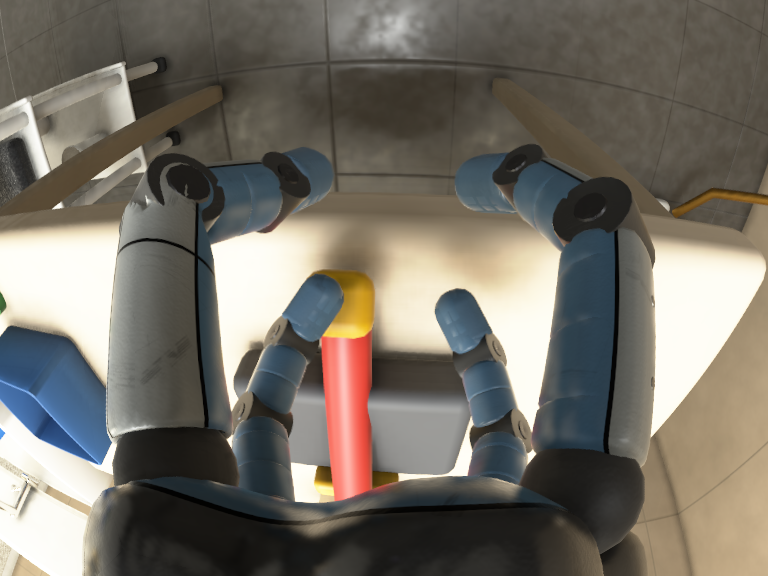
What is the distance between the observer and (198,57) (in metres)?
0.79

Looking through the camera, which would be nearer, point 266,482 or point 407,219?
point 266,482

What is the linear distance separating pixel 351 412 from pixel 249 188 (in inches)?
5.63

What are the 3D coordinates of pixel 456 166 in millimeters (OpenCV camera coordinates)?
(187, -313, 950)

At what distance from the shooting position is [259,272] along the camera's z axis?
191 mm

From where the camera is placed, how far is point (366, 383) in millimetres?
192

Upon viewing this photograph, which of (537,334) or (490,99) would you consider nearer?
(537,334)

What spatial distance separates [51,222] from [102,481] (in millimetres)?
913

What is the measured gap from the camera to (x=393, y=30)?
29.39 inches

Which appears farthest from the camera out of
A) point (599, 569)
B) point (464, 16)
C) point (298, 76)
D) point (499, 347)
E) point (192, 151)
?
point (192, 151)

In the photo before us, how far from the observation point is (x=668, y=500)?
1.12 meters

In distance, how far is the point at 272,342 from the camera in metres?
0.14

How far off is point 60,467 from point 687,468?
6.716ft

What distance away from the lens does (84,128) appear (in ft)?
2.38

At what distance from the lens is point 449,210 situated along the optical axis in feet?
0.60

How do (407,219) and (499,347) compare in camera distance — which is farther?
(407,219)

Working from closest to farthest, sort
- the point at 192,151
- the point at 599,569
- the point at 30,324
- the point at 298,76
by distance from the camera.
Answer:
the point at 599,569, the point at 30,324, the point at 298,76, the point at 192,151

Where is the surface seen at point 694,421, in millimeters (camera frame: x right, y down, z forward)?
(1231, 529, 1120)

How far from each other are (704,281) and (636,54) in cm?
89.2

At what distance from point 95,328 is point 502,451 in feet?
0.96

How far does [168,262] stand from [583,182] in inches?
3.10

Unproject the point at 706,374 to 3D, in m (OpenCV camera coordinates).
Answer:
(1.238, 0.332, 1.094)

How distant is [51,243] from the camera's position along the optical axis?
0.19 metres
